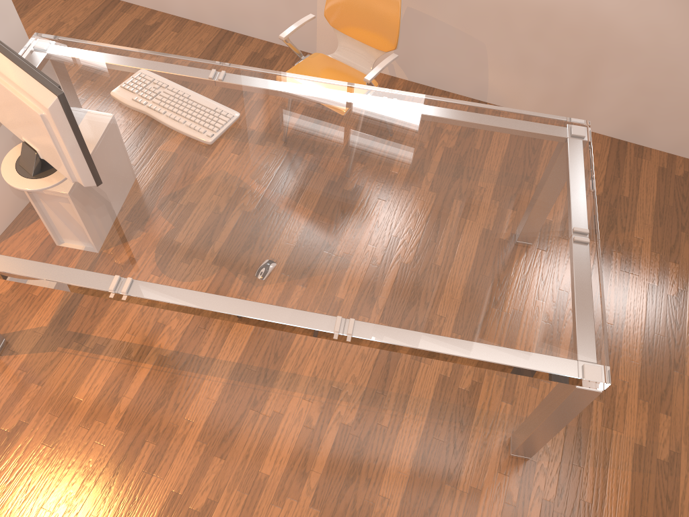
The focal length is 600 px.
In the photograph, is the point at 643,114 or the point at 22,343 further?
the point at 643,114

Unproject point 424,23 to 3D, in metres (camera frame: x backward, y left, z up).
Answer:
(-3.19, -0.43, 1.26)

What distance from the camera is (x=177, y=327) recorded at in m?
2.54

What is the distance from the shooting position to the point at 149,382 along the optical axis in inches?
94.3

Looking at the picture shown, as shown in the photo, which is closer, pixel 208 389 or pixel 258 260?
pixel 258 260

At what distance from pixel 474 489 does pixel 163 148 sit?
1.68 m

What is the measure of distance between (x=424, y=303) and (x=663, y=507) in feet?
4.29

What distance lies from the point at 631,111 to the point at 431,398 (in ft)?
6.35

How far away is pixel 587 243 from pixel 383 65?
3.95 ft

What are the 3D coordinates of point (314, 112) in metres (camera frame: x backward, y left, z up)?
(-2.24, 0.11, 0.55)

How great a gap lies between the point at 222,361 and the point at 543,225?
4.49 feet

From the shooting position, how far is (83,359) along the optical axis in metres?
2.44

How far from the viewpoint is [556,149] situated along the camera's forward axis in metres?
2.19

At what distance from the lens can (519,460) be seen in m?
2.30

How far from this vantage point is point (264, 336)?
99.9 inches

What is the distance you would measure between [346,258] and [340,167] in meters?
0.38

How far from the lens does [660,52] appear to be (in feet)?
9.42

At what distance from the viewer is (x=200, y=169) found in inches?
80.7

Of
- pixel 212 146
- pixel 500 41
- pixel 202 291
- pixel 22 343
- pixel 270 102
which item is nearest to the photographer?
pixel 202 291

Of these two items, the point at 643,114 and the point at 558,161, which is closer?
the point at 558,161

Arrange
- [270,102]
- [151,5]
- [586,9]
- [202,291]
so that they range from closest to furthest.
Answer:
1. [202,291]
2. [270,102]
3. [586,9]
4. [151,5]

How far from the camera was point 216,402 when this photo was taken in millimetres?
2362

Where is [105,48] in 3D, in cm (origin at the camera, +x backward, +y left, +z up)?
(-239, 95, 84)
